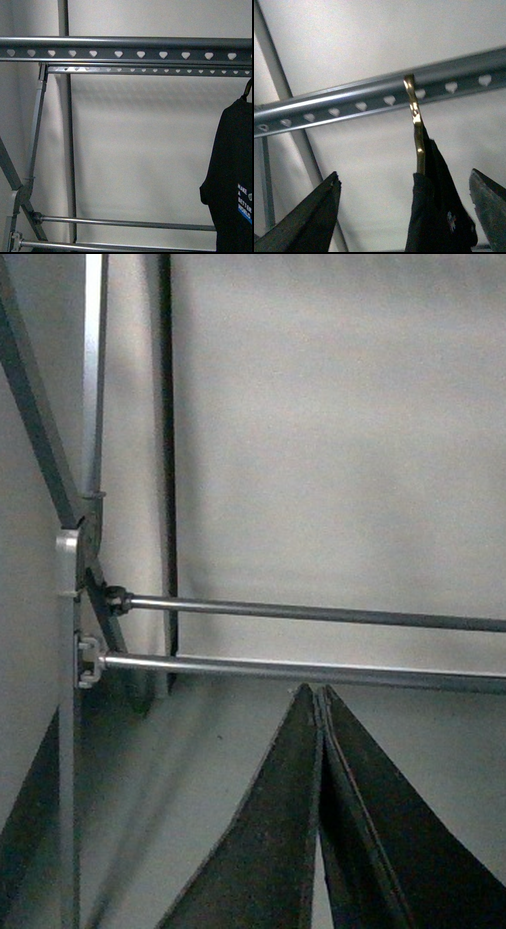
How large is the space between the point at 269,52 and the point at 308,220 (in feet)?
3.56

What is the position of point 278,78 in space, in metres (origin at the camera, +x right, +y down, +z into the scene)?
(-0.482, -0.227, 1.001)

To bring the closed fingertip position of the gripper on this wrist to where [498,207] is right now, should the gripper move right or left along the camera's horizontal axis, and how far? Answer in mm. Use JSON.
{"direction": "right", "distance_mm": 36}

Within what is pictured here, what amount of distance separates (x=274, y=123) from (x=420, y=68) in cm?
28.8

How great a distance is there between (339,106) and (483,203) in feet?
1.02

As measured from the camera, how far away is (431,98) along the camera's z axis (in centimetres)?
33.4

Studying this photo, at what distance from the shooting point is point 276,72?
0.99 metres

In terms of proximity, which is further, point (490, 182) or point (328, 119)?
point (328, 119)

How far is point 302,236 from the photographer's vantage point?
0.07 metres

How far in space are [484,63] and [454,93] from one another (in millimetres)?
60

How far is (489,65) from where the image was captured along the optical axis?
295 mm

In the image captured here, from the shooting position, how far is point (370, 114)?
37.3cm

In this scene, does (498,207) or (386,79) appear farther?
(386,79)

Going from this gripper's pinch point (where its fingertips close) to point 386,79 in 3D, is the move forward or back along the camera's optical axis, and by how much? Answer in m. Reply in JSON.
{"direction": "forward", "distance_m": 0.237}

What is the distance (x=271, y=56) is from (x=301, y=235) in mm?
1081

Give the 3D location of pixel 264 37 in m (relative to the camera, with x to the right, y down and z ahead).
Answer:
(-0.523, -0.400, 0.953)

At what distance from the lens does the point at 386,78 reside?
338 millimetres

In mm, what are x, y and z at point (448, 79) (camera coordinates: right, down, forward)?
(103, -70, 313)

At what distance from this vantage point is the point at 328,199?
8.7 centimetres

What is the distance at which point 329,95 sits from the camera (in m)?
0.36

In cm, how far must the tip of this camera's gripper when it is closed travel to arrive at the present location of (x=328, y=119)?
30.8

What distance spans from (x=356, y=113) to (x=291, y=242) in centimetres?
31.7

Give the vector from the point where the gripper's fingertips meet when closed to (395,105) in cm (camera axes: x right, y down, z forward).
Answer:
(1.7, -5.9, 26.0)

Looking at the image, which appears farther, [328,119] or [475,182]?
[328,119]

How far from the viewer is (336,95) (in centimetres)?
35.4
